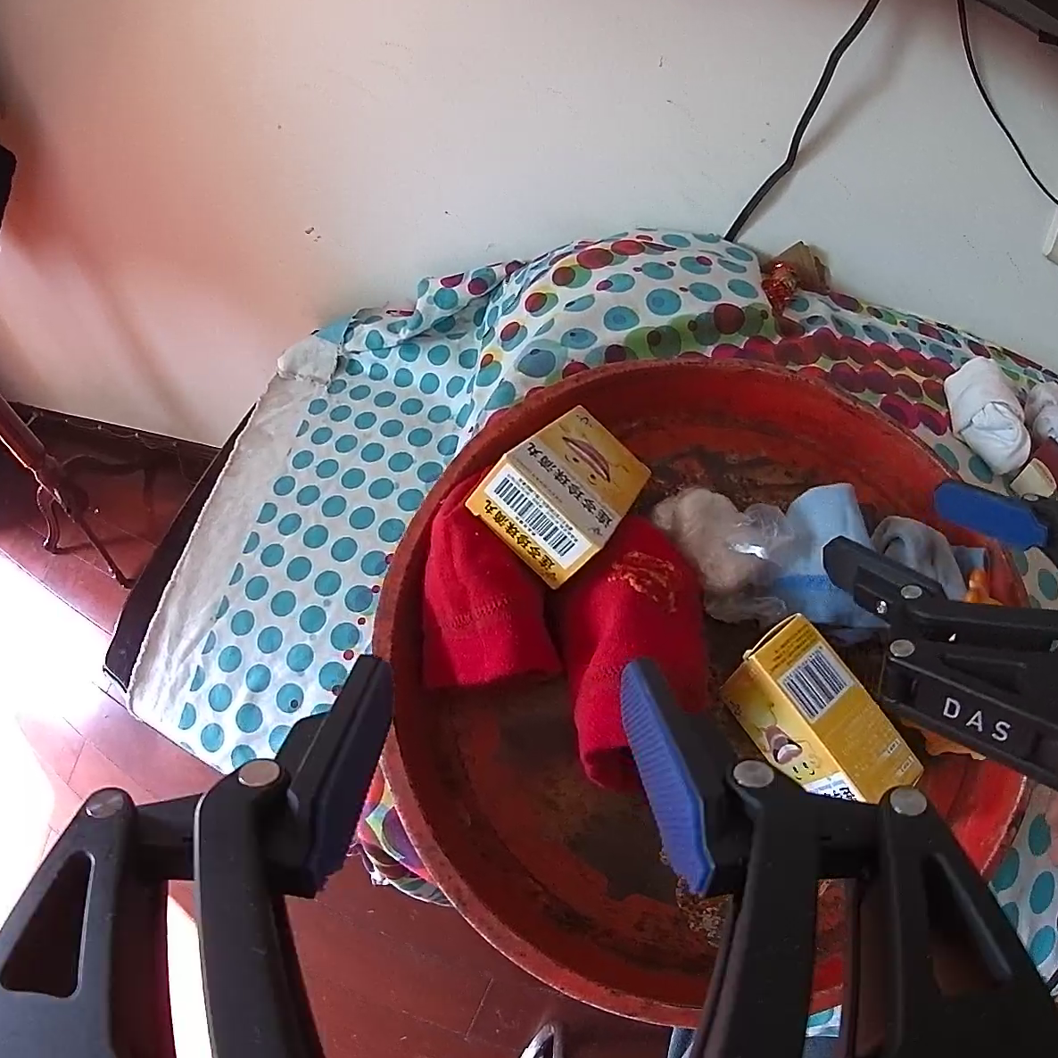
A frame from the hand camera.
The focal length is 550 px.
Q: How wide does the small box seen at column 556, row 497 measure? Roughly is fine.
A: around 5 centimetres
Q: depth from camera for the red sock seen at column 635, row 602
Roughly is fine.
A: around 19 centimetres
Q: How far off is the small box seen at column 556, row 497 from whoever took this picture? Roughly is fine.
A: around 20 centimetres
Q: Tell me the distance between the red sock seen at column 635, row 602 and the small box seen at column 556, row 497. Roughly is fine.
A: around 5 centimetres
